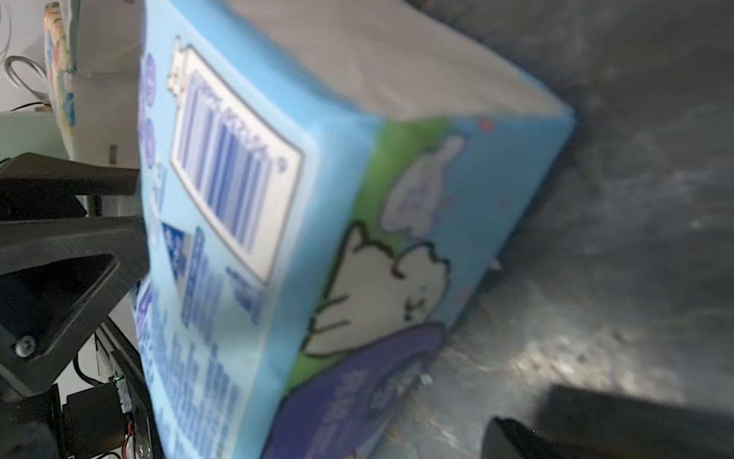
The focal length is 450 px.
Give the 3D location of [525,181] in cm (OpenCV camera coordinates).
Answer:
(2.7, -0.9, 8.9)

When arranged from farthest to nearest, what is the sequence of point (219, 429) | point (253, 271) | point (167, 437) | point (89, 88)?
point (89, 88)
point (167, 437)
point (219, 429)
point (253, 271)

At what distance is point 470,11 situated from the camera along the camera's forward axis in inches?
4.06

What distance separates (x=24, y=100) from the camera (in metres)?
0.613

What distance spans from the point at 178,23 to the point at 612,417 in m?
0.105

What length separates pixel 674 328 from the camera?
0.087 metres

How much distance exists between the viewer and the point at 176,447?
12.0cm

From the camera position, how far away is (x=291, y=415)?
9.0 centimetres

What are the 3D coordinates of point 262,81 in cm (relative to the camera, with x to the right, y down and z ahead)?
(-1.5, -2.0, 6.2)

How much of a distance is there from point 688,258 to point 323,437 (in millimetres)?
75

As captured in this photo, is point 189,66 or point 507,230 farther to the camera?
point 507,230

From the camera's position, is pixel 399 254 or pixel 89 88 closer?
pixel 399 254

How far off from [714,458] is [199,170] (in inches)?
3.69

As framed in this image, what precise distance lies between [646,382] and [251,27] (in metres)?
0.088

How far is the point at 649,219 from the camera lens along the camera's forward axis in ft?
0.285

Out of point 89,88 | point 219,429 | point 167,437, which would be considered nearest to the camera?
point 219,429

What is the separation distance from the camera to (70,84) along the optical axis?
0.251 metres

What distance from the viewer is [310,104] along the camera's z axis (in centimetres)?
5.9

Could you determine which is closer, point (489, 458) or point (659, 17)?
point (659, 17)

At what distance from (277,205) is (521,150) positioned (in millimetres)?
43

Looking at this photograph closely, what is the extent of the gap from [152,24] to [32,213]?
0.436 ft

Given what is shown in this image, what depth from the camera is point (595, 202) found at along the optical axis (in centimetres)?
9.2

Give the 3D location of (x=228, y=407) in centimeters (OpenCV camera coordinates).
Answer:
(-2.9, 3.3, 9.0)
